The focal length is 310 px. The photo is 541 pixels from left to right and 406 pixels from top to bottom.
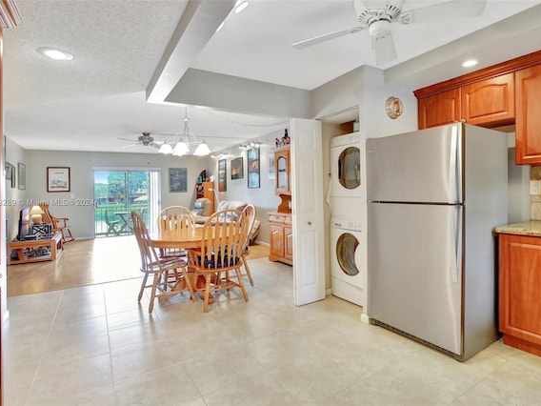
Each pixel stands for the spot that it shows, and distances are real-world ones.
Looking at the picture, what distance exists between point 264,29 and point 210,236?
1959 millimetres

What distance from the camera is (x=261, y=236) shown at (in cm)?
679

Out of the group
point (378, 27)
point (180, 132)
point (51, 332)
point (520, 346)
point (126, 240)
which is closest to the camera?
point (378, 27)

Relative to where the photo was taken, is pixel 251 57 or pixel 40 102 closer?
pixel 251 57

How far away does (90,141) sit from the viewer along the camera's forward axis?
22.0ft

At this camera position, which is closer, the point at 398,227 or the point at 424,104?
the point at 398,227

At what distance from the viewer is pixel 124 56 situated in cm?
204

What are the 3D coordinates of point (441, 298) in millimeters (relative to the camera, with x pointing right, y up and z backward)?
(1243, -695, -2211)

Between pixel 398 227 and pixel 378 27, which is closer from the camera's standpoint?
pixel 378 27

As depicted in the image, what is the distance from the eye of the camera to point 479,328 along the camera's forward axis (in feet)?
7.39

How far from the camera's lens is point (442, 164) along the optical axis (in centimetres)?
216

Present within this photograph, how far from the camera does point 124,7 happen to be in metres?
1.48

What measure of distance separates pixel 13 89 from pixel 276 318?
2.98 meters

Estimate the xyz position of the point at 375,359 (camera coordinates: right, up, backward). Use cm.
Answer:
(75, -112, -218)

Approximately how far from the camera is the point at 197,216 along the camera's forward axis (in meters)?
7.69

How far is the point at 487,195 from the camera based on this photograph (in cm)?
230

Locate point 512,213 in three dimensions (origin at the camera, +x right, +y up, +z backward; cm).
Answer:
(214, -10, -268)

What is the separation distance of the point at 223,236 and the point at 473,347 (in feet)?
7.62

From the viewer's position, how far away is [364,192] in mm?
2781

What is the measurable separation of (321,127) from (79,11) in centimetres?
239

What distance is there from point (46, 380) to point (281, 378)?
154 cm

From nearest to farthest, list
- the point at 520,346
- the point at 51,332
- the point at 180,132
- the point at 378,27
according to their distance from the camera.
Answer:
1. the point at 378,27
2. the point at 520,346
3. the point at 51,332
4. the point at 180,132

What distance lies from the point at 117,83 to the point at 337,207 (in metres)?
2.38
